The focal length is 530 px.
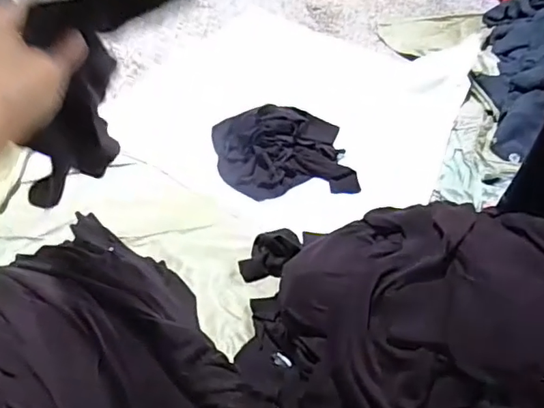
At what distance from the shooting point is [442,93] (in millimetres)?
1634

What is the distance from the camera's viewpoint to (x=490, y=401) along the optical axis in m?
0.779

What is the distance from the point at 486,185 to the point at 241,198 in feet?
1.990

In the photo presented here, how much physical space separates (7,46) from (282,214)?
0.952 m

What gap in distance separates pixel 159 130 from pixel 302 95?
0.471 m

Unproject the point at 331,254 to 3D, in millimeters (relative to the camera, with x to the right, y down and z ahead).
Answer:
(108, 92, 969)

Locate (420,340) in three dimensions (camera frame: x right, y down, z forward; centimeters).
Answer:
(22.0, 20.2, 79.0)

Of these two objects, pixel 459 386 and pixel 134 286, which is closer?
pixel 459 386

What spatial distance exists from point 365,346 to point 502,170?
0.784m

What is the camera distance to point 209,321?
41.80 inches

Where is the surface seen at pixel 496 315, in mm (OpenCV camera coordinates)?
(322, 160, 766)

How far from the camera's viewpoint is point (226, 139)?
1.420m

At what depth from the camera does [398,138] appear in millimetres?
1511

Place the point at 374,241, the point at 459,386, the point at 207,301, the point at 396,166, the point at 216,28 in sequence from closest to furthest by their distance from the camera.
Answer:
the point at 459,386 < the point at 374,241 < the point at 207,301 < the point at 396,166 < the point at 216,28

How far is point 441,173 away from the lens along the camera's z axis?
137.2 centimetres

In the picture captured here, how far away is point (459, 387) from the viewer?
0.788 m

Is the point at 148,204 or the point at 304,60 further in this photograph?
the point at 304,60

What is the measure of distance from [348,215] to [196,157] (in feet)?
1.440

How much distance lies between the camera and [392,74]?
5.647 ft

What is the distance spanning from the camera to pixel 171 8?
6.186 feet

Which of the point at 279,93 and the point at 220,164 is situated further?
the point at 279,93

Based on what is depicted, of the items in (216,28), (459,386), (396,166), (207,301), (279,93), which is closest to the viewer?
(459,386)

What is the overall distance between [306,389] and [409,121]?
0.948 m
